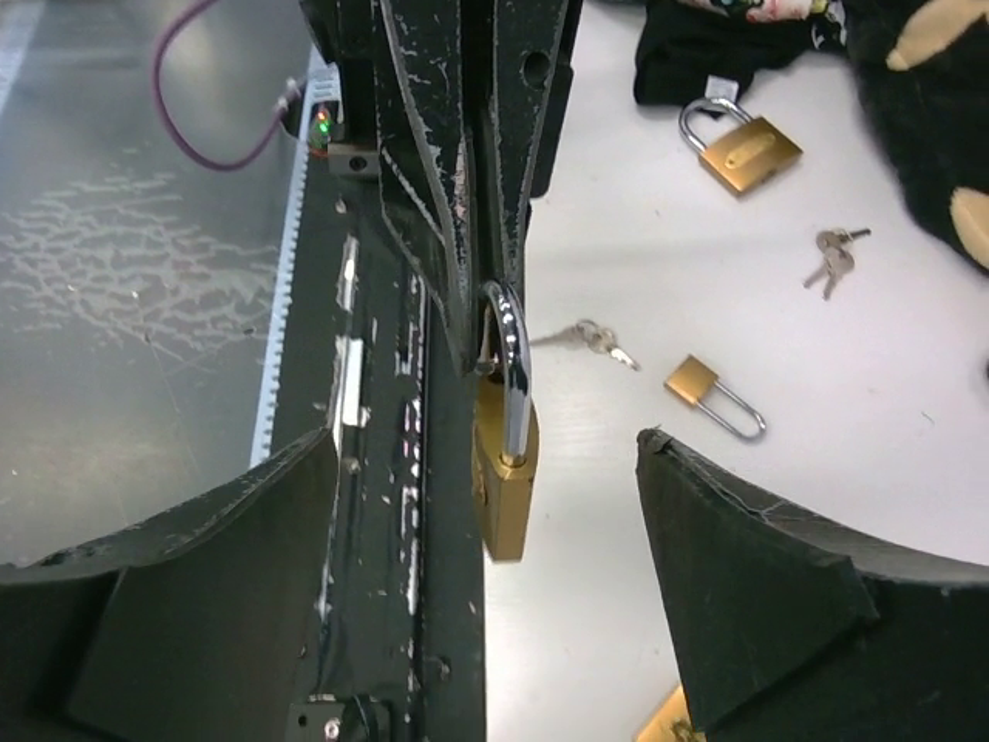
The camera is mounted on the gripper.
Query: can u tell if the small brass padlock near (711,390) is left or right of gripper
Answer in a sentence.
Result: Measured against the claw, the small brass padlock near (711,390) lies right.
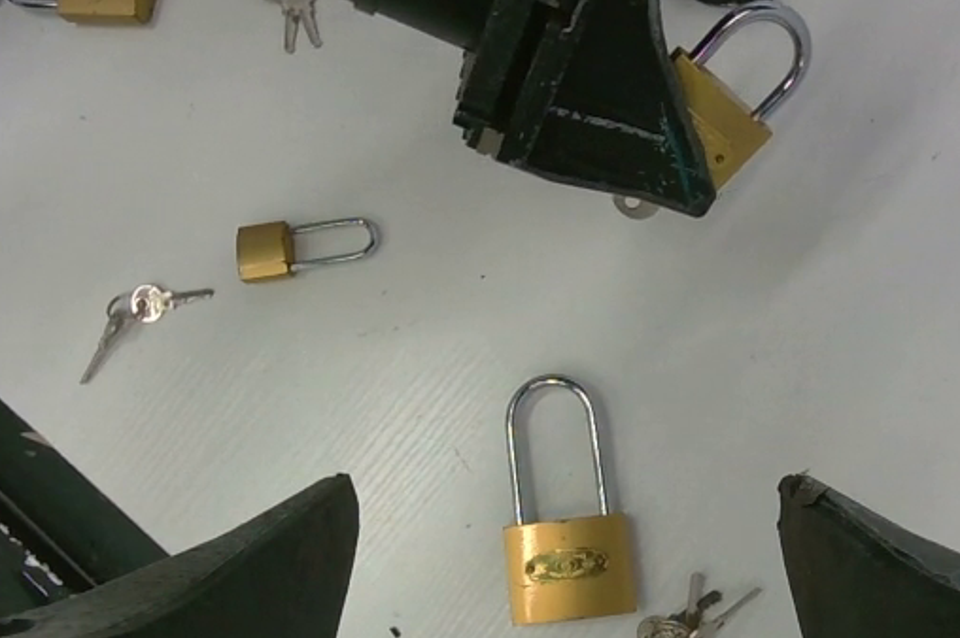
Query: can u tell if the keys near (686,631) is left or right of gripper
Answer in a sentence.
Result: Measured against the claw, the keys near (686,631) lies right.
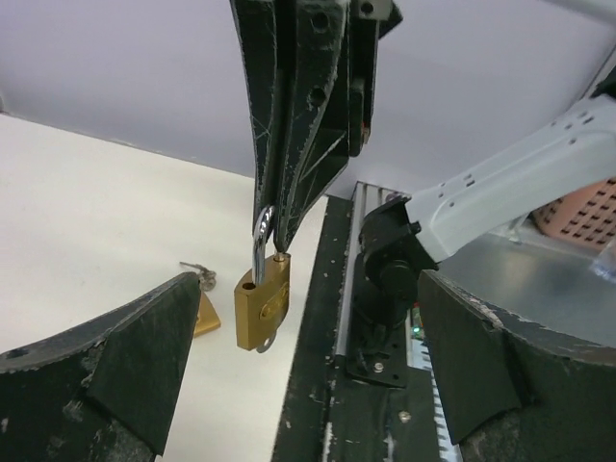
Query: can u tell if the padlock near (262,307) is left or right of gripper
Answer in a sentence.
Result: Measured against the claw, the padlock near (262,307) lies left.
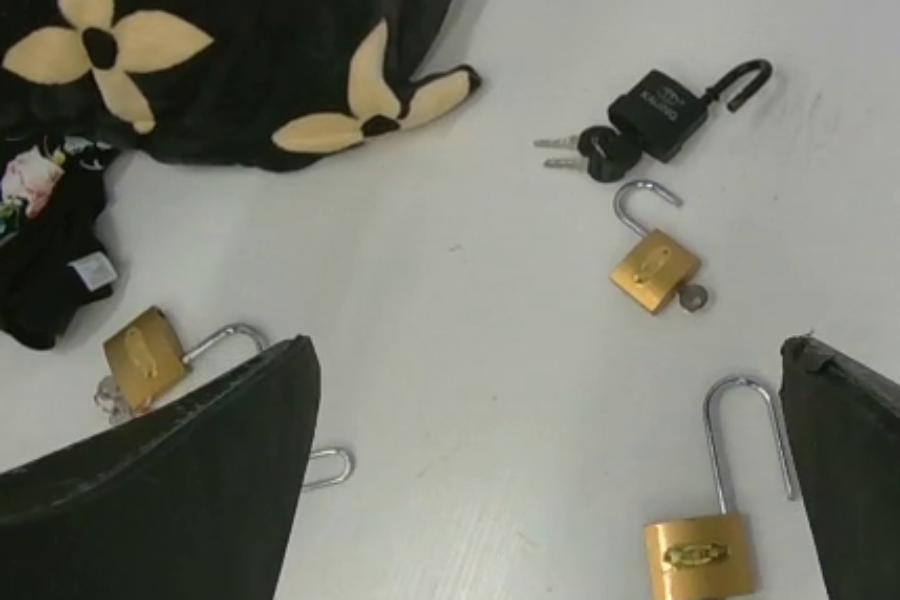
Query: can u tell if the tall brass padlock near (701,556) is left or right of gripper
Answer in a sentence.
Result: Measured against the claw, the tall brass padlock near (701,556) lies right.
